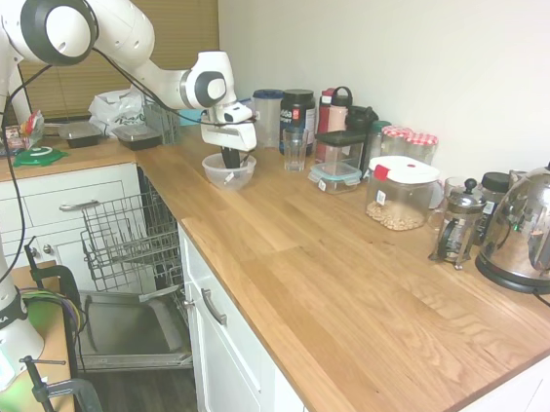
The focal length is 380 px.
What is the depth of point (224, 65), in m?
0.96
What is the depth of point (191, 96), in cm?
91.3
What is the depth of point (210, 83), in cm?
91.0
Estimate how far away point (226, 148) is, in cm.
110.3
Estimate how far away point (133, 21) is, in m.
0.70
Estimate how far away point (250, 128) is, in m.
1.01
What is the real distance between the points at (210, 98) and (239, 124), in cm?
11.0
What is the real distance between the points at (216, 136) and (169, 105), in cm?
17.2
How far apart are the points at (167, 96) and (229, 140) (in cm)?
20.4
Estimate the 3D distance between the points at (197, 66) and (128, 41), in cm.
23.9
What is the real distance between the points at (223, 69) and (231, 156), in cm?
23.8
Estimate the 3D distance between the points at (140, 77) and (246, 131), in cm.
28.8
